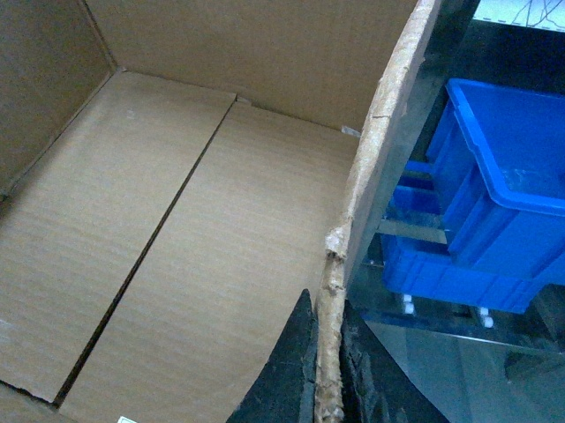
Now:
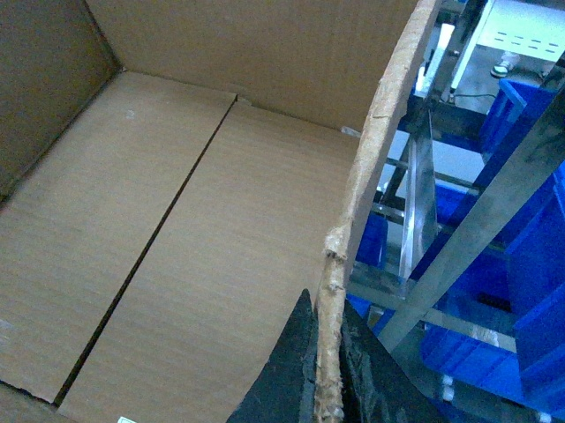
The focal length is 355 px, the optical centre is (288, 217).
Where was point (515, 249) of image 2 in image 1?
[438, 166]
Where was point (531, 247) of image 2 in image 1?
[448, 159]
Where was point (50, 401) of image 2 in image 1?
moved
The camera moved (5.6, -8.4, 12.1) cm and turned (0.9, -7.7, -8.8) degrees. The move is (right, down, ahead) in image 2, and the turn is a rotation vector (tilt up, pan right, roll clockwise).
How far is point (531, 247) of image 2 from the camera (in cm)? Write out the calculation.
Match in image 1: (448, 159)
Lens distortion: small
With the camera's turn undone = (448, 159) rotated by (-0.9, 7.7, 8.8) degrees = (516, 191)
Parallax in y = 191 − 247 = -56 px
Pixels from centre = 191 − 217 = -26 px
Depth = (focal length × move down − pixels from centre × move ahead) ÷ parallax = (355 × (-8.4) − (-26) × 12.1) ÷ (-56) = (-2982 − (-314.6)) ÷ (-56) = -2667.4 ÷ (-56) = 47.6 cm
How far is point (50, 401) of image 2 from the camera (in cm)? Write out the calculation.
Match in image 1: it moved, so can't triangulate
Depth ≈ 22.1 cm
